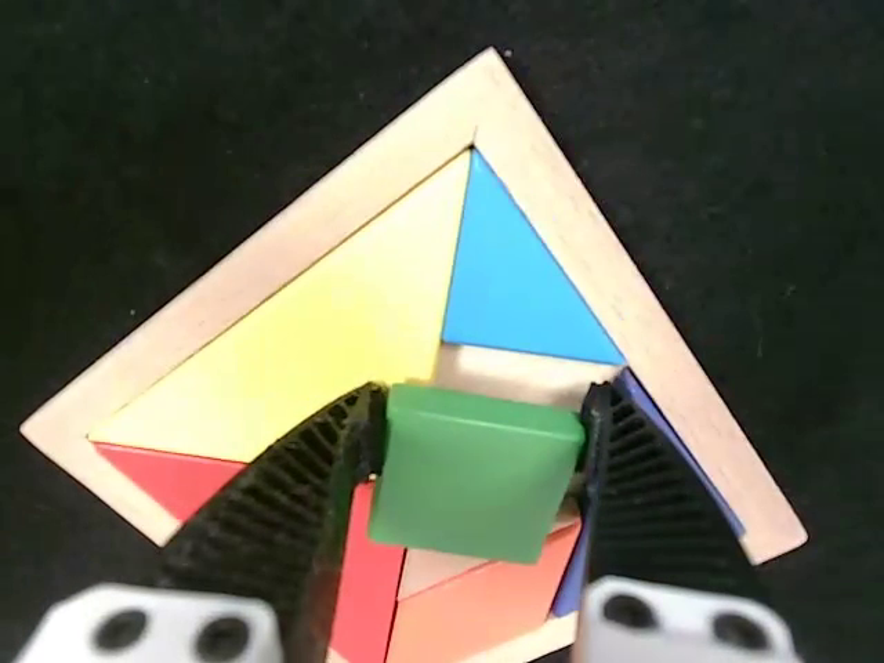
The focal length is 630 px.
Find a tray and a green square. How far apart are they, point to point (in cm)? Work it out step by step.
Tray: at (554, 152), depth: about 11.0 cm
Green square: at (474, 478), depth: about 12.4 cm
Gap across the image: about 6.2 cm
Depth gap = 12.4 - 11.0 = 1.4 cm
Straight-line distance = sqrt(gap across the image^2 + depth gap^2) = sqrt(6.2^2 + 1.4^2) = 6.4 cm
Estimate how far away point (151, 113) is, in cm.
10.9
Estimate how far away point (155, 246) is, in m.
0.119
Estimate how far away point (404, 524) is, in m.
0.130
